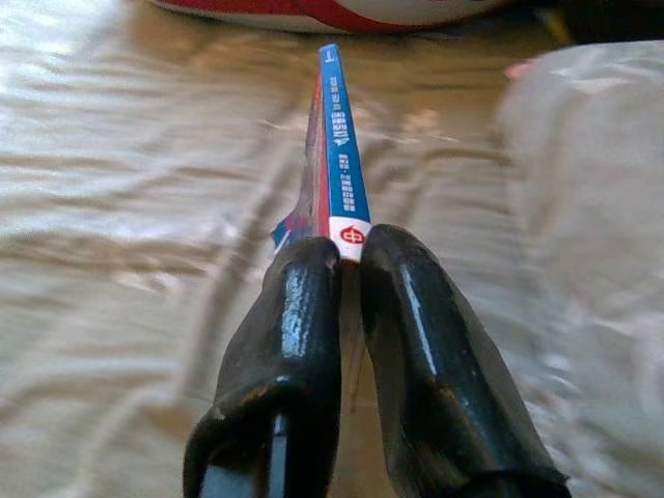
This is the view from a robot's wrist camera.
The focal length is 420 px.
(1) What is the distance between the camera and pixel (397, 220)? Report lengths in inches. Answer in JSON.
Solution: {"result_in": 15.5}
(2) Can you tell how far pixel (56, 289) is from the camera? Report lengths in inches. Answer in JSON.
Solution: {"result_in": 13.4}
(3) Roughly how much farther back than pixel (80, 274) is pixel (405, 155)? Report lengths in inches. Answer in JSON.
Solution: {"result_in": 4.2}
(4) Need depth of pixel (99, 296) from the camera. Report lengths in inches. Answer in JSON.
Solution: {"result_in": 13.3}
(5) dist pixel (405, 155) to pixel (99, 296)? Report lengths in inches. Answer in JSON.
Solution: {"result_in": 12.9}
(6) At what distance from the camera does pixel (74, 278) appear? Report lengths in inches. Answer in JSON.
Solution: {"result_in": 13.7}
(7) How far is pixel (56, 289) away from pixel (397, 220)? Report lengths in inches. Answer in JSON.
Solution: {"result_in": 11.7}
